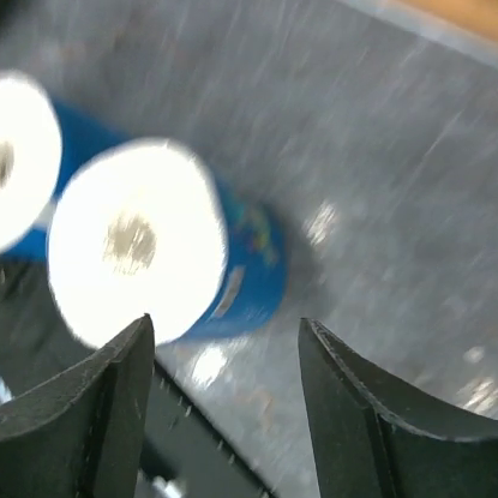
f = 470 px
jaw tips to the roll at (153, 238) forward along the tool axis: 8 cm
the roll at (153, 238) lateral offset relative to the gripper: left by 4 cm
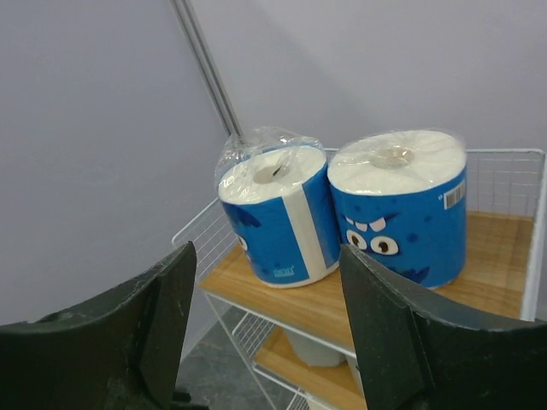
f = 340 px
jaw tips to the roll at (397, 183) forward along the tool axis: 9 cm
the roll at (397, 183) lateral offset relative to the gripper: right by 9 cm
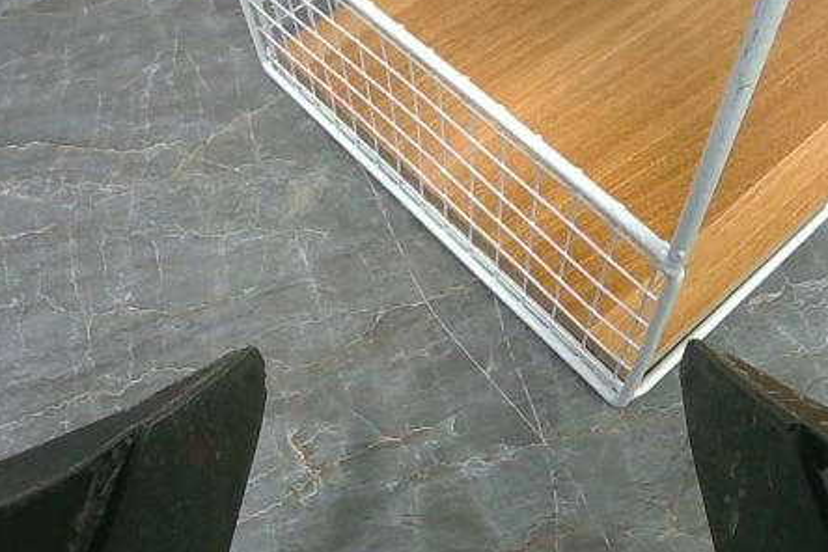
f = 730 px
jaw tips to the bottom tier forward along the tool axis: 19 cm
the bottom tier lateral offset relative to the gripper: right by 5 cm
